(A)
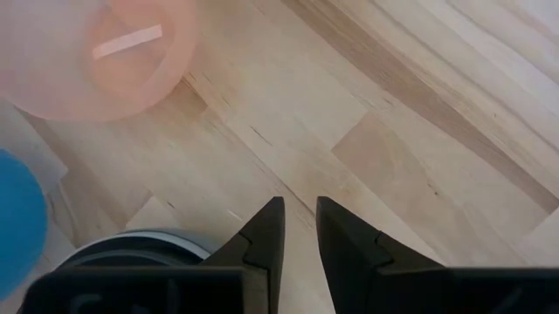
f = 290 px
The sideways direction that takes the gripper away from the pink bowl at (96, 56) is right.
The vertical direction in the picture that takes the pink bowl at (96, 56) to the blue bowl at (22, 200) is down.
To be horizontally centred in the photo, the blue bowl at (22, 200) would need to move right.
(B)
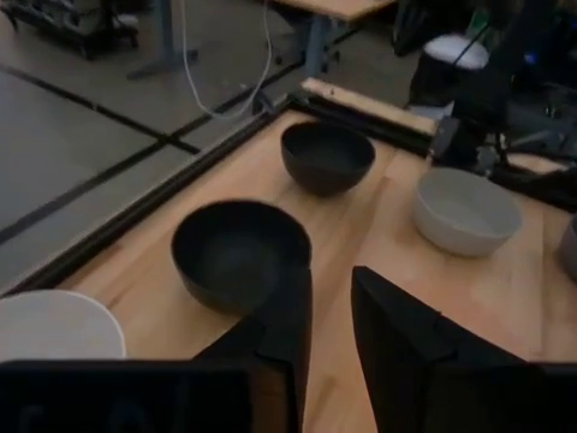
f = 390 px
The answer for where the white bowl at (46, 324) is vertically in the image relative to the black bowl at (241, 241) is down.
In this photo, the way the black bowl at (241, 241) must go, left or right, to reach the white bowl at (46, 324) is left.
